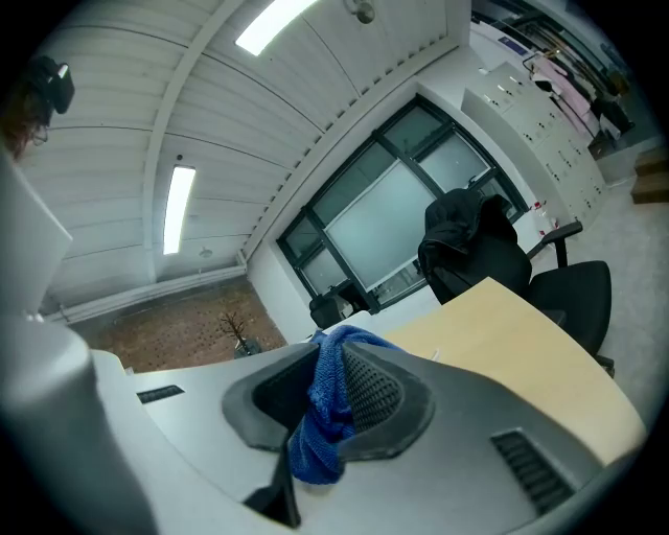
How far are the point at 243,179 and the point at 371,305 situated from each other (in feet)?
8.863

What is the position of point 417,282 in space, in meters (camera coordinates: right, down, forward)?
(1.332, 0.270, 2.243)

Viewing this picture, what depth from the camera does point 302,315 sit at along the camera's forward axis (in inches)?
114.41

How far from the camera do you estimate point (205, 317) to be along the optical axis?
2.394m

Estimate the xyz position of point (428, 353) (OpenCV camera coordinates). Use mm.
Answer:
(288, 263, 390)

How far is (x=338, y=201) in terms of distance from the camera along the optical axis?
8.712ft

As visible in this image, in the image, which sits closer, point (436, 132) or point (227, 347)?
point (436, 132)

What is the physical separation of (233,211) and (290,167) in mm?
1133

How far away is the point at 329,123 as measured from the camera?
1826 millimetres

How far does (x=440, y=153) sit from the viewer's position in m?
1.667

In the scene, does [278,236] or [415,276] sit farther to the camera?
[278,236]

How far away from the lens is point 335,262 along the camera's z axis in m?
2.791

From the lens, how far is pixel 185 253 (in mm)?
2167

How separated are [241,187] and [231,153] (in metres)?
0.587

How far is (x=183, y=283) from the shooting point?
7.005 feet

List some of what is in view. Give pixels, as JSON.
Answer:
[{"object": "windows", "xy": [418, 208]}]

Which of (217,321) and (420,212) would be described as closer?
(420,212)

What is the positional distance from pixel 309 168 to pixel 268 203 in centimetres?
97.3
